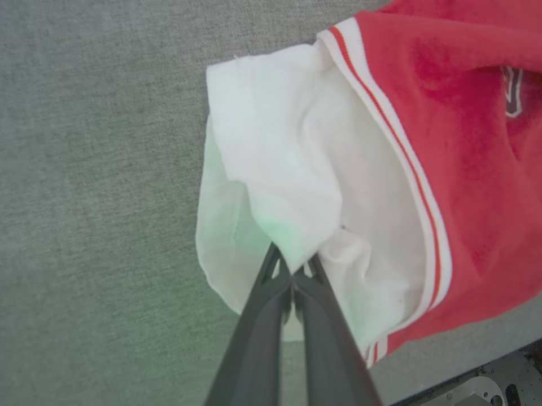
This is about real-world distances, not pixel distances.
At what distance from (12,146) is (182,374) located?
5.22 inches

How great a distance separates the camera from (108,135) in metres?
0.134

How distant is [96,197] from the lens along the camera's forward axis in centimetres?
13.3

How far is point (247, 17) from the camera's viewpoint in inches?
5.50

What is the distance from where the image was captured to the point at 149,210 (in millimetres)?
135

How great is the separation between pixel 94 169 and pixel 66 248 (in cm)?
3.8

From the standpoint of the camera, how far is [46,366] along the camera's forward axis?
13.4cm

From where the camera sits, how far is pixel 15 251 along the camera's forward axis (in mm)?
131

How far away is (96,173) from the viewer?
0.133 m

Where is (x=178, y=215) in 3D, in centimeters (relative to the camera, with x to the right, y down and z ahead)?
(-4.4, 0.6, 13.6)

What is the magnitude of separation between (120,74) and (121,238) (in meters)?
0.078

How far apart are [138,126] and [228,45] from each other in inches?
2.33

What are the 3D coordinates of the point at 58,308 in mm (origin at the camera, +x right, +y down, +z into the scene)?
(-97, 48, 133)

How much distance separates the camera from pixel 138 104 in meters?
0.135

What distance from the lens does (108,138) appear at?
0.440 ft

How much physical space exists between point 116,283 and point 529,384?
1.770 ft

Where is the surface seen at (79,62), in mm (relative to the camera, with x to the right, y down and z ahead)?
(-91, -67, 135)

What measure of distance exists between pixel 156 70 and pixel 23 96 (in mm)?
62
